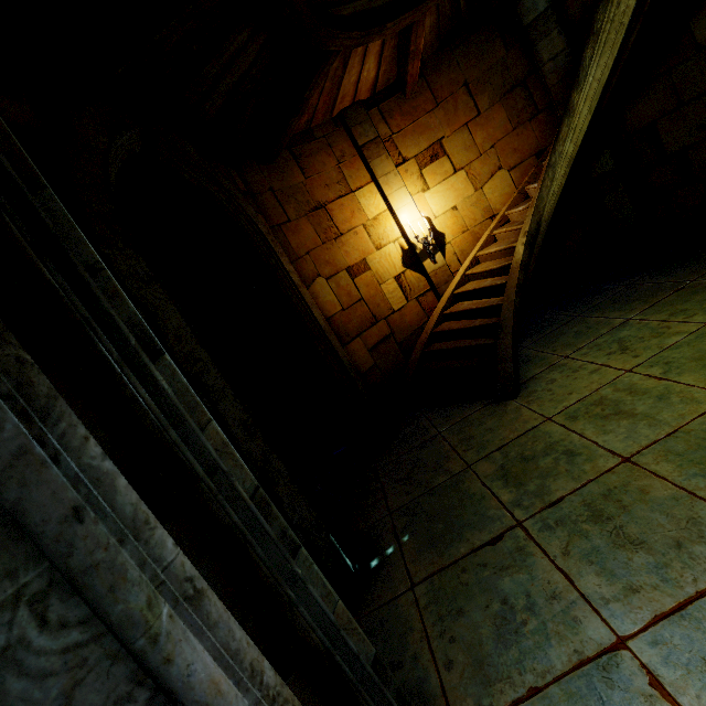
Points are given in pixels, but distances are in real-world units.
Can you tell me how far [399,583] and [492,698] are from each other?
121cm

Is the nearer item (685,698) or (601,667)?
(685,698)

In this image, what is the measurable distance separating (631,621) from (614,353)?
3.59 meters

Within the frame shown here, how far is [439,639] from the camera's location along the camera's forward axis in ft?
8.70

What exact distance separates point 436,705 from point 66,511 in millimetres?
2867

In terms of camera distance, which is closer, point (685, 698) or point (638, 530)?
point (685, 698)

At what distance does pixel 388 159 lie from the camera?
7316 millimetres

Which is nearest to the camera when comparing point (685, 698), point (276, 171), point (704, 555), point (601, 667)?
point (685, 698)

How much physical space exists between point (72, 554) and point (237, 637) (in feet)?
1.46

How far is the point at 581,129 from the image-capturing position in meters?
4.80

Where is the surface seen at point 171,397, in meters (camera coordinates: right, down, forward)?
(-0.76, 0.19, 1.47)

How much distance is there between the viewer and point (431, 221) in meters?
7.70

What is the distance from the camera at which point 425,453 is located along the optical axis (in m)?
5.07

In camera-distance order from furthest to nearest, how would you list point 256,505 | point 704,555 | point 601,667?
point 704,555
point 601,667
point 256,505

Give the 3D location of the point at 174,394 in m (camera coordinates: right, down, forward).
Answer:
(-0.76, 0.18, 1.50)

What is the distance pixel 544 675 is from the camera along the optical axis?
213cm

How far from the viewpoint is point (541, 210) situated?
5.15 m

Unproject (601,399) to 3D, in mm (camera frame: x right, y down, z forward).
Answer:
(2866, 540, 4066)

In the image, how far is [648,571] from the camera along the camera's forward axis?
2.32 m

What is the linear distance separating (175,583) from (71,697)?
22 cm

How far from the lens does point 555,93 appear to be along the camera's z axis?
21.4 ft

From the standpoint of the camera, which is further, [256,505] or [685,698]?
[685,698]

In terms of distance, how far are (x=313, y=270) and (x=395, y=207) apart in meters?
2.34
